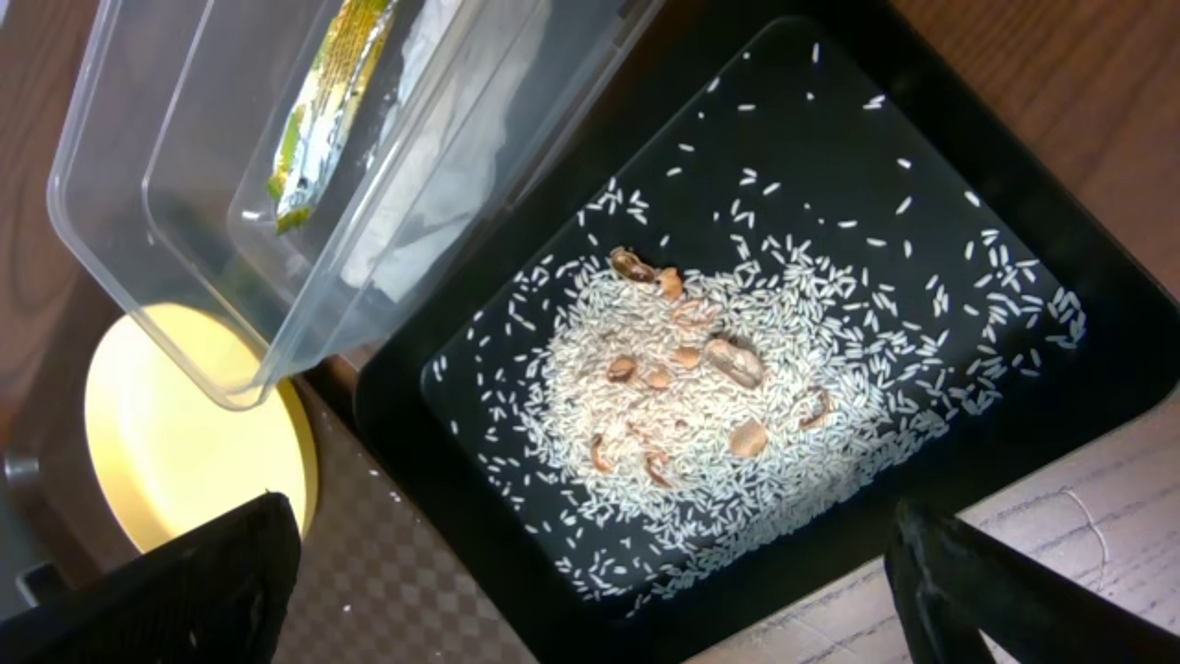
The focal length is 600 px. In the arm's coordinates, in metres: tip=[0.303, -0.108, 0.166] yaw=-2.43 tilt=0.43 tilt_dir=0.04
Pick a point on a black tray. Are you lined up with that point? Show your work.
Black tray: pixel (1116, 377)
Spot straight below the gripper: (725, 350)
Gap right in the picture ≈ 0.131 m
Gap up in the picture ≈ 0.002 m
Picture right, in the arm's axes = (cos(yaw), sin(yaw)) = (cos(-2.43), sin(-2.43)) = (-0.757, -0.653)
Picture up, in the arm's axes = (-sin(yaw), cos(yaw)) = (0.653, -0.757)
Move = gap right × picture right + gap up × picture up = 0.131 × (-0.757, -0.653) + 0.002 × (0.653, -0.757) = (-0.098, -0.087) m
Target = tip + move = (0.303, -0.108) + (-0.098, -0.087) = (0.205, -0.195) m
Distance to move = √((-0.098)² + (-0.087)²) = 0.131 m
Lined up (within 0.02 m)? 0.131 ≥ 0.02, so no
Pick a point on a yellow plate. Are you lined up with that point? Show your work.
Yellow plate: pixel (187, 454)
Spot straight below the gripper: (725, 350)
Gap right in the picture ≈ -0.334 m
Gap up in the picture ≈ -0.092 m
Picture right, in the arm's axes = (cos(yaw), sin(yaw)) = (cos(-2.43), sin(-2.43)) = (-0.757, -0.653)
Picture up, in the arm's axes = (-sin(yaw), cos(yaw)) = (0.653, -0.757)
Move = gap right × picture right + gap up × picture up = -0.334 × (-0.757, -0.653) + (-0.092) × (0.653, -0.757) = (0.193, 0.288) m
Target = tip + move = (0.303, -0.108) + (0.193, 0.288) = (0.496, 0.180) m
Distance to move = √(0.193² + 0.288²) = 0.347 m
Lined up (within 0.02 m)? 0.347 ≥ 0.02, so no
